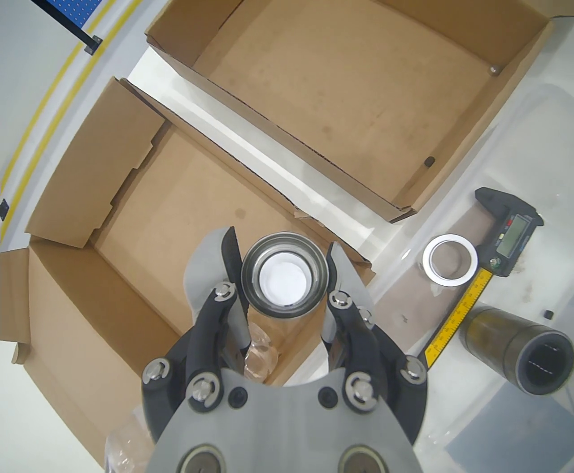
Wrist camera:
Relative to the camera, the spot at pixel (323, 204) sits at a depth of 234 mm.
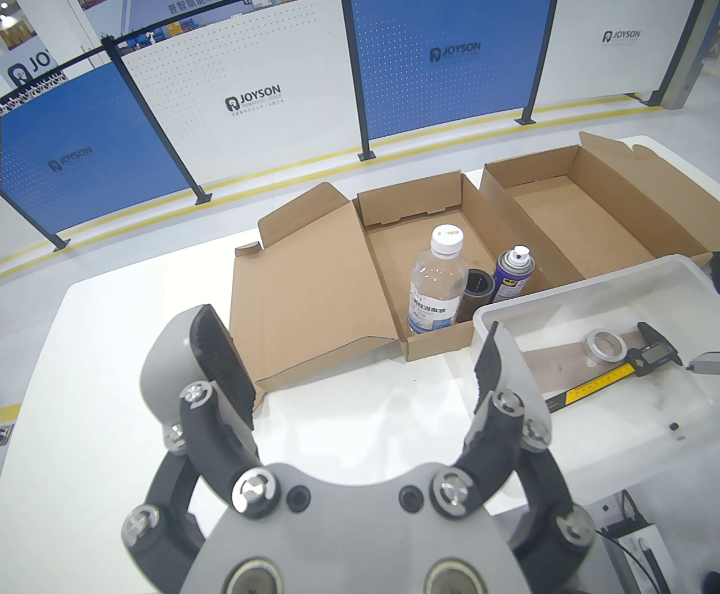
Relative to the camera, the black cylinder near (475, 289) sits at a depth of 381 mm.
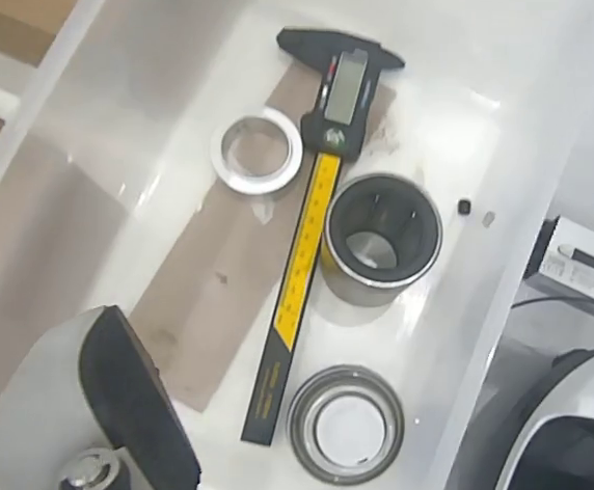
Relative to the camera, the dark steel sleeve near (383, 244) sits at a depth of 281 mm.
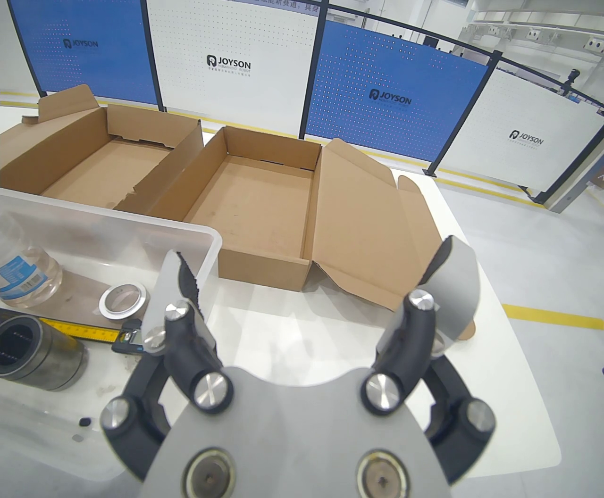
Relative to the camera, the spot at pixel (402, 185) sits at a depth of 533 mm.
